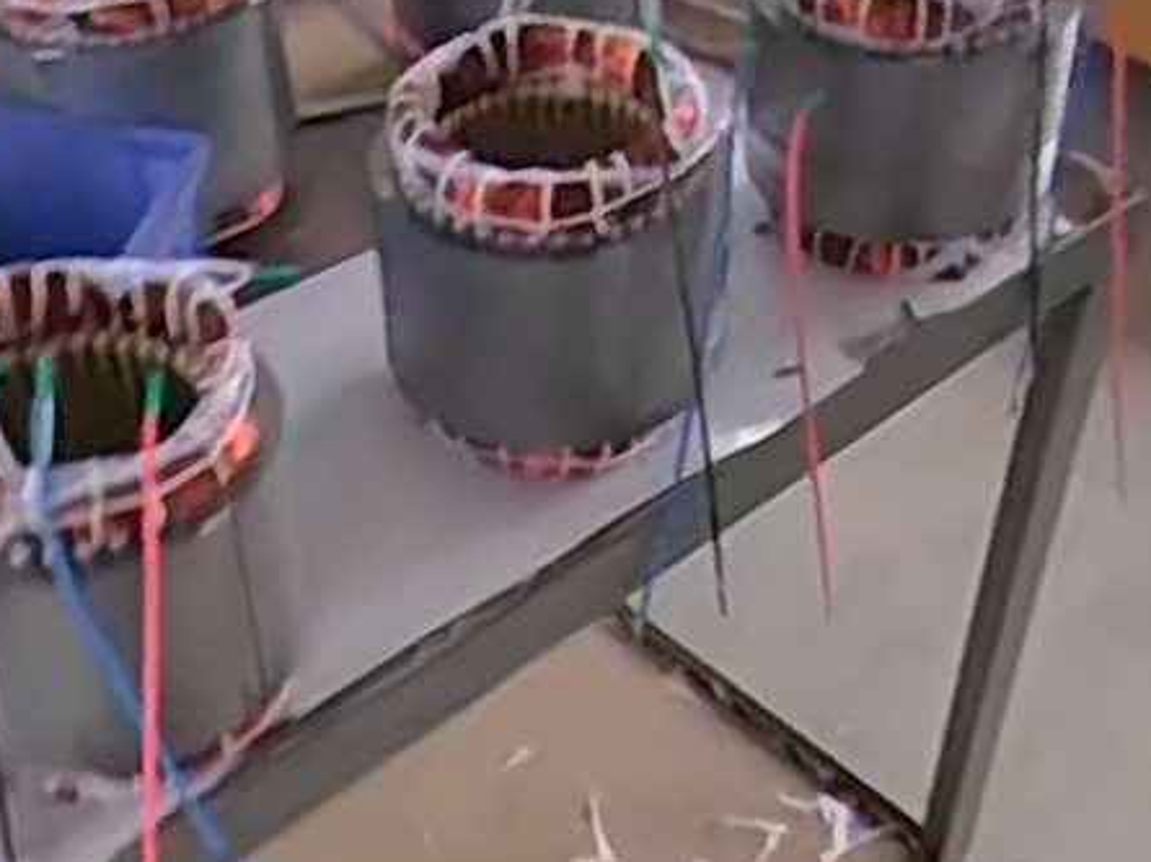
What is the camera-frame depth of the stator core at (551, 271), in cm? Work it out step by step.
Edge pixels: (548, 15), (548, 475)
True span parallel to the image plane ≈ 20.7 cm
Span in the image = 475 - 15 = 460 px
Focal length ≈ 1800 px
Depth = focal length × true span / span in the image = 1800 × 20.7 / 460 = 81.0 cm
